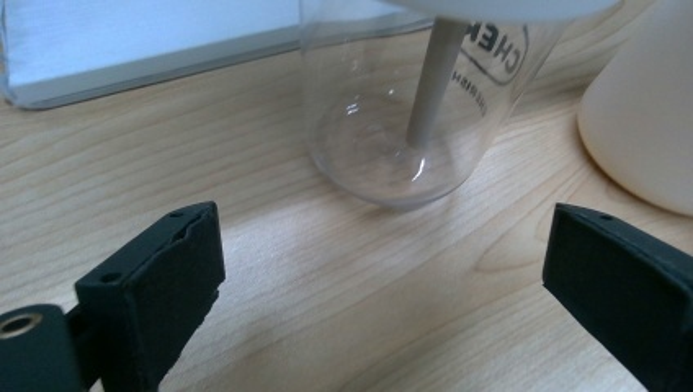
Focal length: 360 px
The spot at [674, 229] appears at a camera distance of 150mm.
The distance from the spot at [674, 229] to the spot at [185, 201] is 202mm.
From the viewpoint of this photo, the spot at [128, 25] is 165mm away.
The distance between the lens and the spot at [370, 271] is 128mm.
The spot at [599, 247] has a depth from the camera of 74mm.
